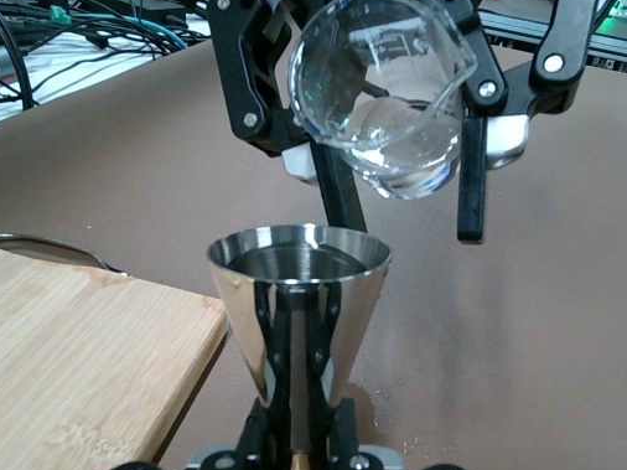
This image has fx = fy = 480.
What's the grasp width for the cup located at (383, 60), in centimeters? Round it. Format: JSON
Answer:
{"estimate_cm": 6}
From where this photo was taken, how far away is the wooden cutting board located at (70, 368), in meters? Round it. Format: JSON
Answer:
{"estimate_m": 0.21}
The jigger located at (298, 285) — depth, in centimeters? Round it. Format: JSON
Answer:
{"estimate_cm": 10}
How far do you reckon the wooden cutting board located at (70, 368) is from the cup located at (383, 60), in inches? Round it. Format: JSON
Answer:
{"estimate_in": 7}
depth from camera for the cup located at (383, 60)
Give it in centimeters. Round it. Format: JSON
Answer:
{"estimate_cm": 16}
